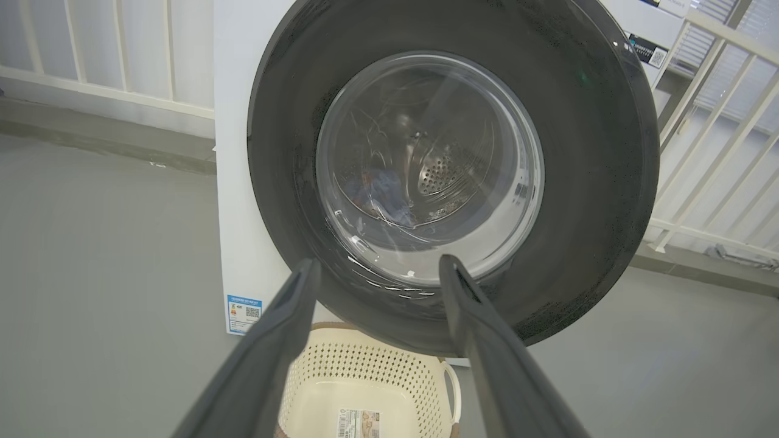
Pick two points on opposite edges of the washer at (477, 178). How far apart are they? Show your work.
True span ≈ 51.7 cm
Edges: (217, 178), (656, 178)
Span in pixels = 656 - 217 = 439 px
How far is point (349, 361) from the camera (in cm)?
56.9
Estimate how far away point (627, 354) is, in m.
0.825
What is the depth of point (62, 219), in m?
0.772
